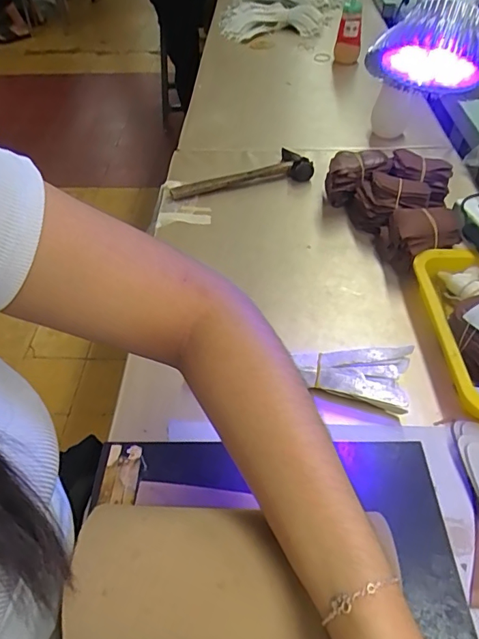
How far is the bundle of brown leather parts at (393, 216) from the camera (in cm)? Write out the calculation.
Edges: (325, 191), (448, 191)
True span across the line of sight ≈ 18.7 cm
Apparent span = 448 − 325 = 123 px
Focal length ≈ 470 px
Distance = focal length × true span ÷ apparent span = 470 × 18.7 ÷ 123 = 71.5 cm
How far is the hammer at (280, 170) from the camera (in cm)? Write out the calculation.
Edges: (169, 189), (314, 168)
True span across the line of sight ≈ 25.7 cm
Apparent span = √((314 − 169)² + (189 − 168)²) = 147 px
Distance = focal length × true span ÷ apparent span = 470 × 25.7 ÷ 147 = 82.2 cm
